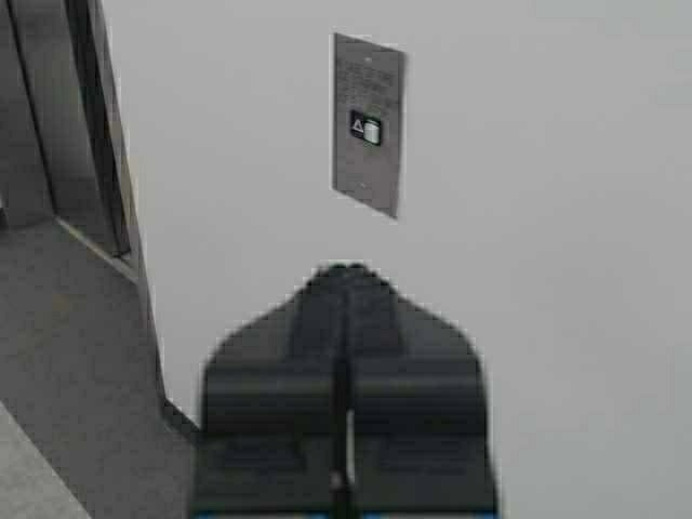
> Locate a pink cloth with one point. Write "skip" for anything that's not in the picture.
skip
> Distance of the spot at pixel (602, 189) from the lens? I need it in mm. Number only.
582
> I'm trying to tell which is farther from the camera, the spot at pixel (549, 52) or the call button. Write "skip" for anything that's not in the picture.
call button
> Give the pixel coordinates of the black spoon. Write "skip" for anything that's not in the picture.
skip
